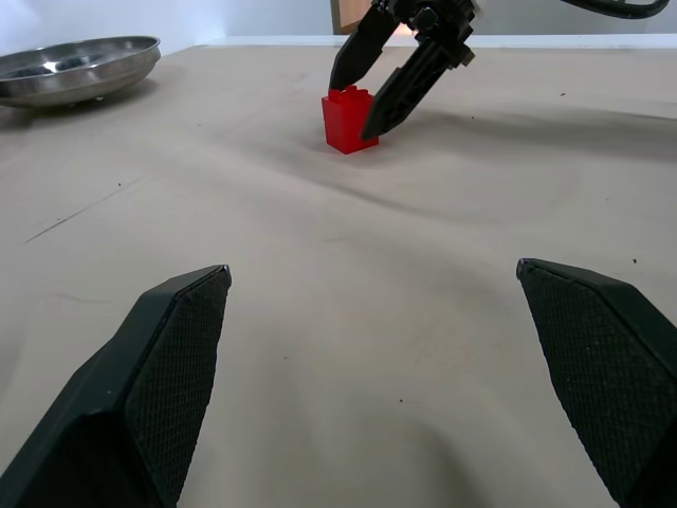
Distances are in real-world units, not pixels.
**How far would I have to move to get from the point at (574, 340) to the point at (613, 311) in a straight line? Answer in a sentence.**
The distance of the point at (574, 340) from the point at (613, 311) is about 1.2 centimeters.

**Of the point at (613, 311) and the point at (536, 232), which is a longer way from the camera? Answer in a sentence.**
Of the point at (613, 311) and the point at (536, 232), the camera is farther from the point at (536, 232).

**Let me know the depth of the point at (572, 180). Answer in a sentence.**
The z-distance from the camera to the point at (572, 180) is 24.6 centimeters.

